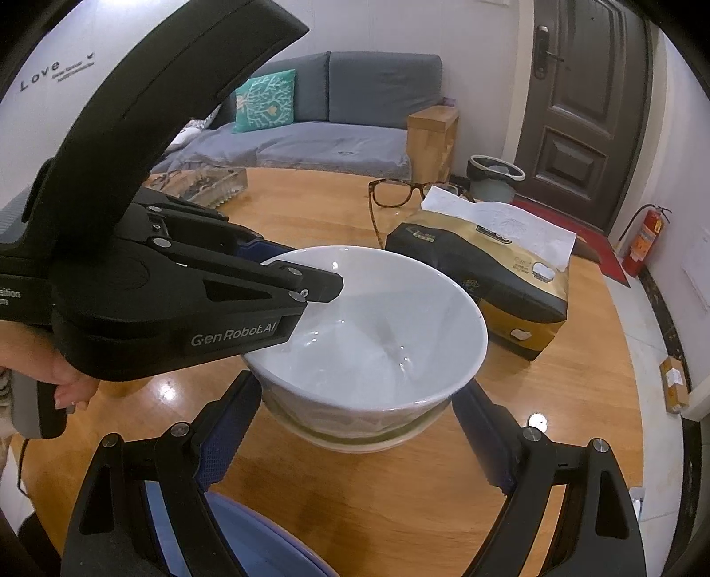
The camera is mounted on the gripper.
Which one is closer to the lens, the spot at pixel <400, 457> or the spot at pixel <359, 95>, in this image?
the spot at pixel <400, 457>

From the camera, how far is the spot at pixel <471, 347>? Use cm.
~11.4 centimetres

Given the spot at pixel <263, 426> and the spot at pixel <310, 88>, return the one farther from the camera.
the spot at pixel <310, 88>

Let me know the depth of the spot at pixel <470, 318>. Use cm.
~12.6 centimetres

Compute the depth of the spot at pixel <551, 360> in camera coordinates. Use cm.
~19.8 centimetres

